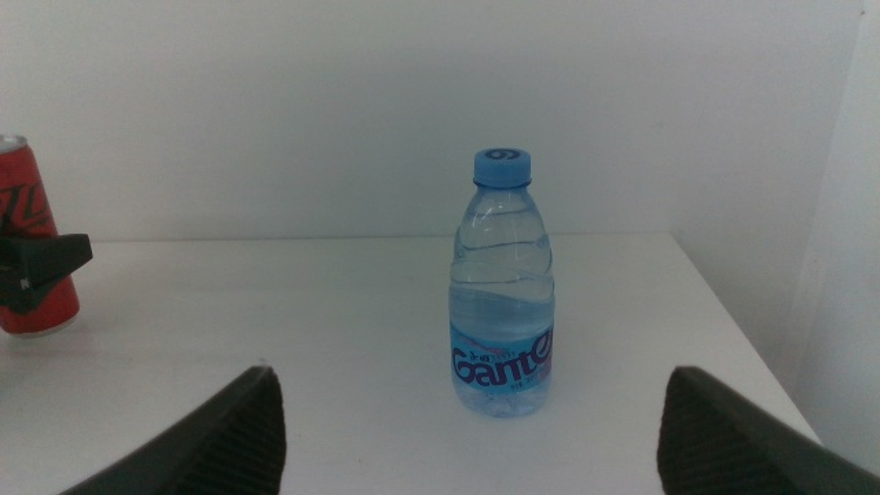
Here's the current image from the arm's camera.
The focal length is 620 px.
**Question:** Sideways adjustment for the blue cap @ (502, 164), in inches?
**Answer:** 1.1 in right

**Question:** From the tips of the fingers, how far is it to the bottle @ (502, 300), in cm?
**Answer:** 24.1 cm

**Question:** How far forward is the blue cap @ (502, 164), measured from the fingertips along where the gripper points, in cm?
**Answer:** 23.0 cm

